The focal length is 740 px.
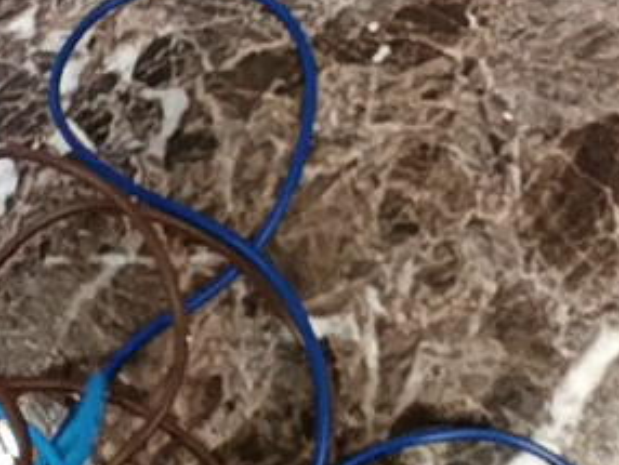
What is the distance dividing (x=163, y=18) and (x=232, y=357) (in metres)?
0.057

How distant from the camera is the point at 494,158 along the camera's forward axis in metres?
0.117

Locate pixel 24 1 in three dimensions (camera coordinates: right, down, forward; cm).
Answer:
(-5.0, -4.0, 11.9)

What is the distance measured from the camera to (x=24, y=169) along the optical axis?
0.114 meters

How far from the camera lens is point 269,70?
0.387 ft

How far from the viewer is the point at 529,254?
11.4 cm

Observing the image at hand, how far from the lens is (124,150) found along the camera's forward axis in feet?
0.377

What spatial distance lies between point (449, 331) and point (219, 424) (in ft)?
0.121

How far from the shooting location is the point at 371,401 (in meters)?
0.109

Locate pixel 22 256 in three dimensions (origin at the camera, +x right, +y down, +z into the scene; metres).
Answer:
(-0.045, 0.005, 0.111)

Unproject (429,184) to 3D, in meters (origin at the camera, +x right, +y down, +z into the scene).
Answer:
(0.019, -0.007, 0.115)

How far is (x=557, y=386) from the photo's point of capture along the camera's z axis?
110mm

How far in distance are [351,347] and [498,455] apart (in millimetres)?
28

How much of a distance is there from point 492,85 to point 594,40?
0.072 ft

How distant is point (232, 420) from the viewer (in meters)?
0.108

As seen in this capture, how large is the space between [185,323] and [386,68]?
52mm

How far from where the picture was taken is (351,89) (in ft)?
0.387

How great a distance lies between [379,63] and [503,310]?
0.044 m
